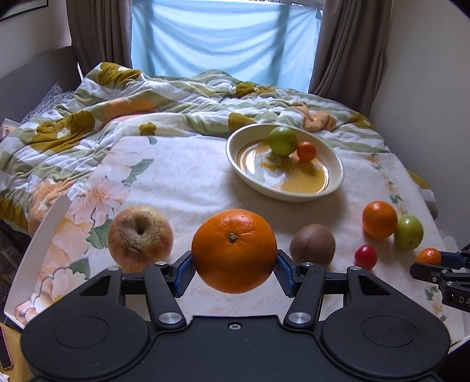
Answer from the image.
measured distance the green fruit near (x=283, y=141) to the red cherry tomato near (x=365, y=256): 0.22 meters
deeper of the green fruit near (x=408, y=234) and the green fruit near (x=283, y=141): The green fruit near (x=283, y=141)
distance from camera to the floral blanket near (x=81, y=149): 0.69 meters
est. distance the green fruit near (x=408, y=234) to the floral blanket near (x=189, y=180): 0.34 meters
